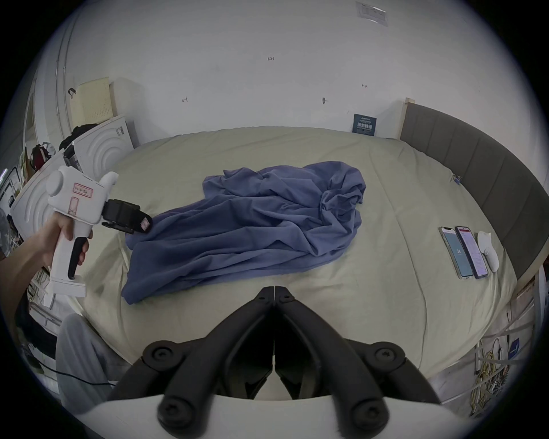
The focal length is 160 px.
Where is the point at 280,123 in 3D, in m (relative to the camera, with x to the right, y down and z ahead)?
(0.041, -0.654, 0.986)

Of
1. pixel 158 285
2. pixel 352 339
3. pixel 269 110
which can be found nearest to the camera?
pixel 352 339

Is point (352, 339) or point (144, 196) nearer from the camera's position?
point (352, 339)

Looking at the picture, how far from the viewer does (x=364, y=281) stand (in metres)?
0.204

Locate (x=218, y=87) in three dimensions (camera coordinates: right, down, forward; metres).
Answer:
(-0.377, -0.893, 0.816)

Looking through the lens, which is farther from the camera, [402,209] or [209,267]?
[402,209]

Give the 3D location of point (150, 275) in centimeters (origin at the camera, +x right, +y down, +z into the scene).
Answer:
(-19.2, 8.7, 19.4)

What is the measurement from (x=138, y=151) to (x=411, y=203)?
1465 mm

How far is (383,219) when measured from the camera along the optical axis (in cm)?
29.2

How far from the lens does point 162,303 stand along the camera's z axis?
0.596 feet

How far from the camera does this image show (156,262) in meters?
0.215

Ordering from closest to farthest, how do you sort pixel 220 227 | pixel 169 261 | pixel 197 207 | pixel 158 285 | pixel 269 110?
pixel 158 285, pixel 169 261, pixel 220 227, pixel 197 207, pixel 269 110

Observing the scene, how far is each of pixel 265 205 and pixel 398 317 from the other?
281 millimetres

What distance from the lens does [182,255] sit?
227 millimetres

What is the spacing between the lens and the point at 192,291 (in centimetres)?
20.1

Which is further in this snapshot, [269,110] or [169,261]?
[269,110]

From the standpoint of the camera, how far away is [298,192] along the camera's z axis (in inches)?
11.51

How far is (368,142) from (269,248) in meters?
0.761

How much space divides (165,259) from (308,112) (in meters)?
1.113

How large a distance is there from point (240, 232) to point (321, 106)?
1.056m

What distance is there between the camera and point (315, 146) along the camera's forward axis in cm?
57.1

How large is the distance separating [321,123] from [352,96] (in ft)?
0.987

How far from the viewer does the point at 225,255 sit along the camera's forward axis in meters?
0.224
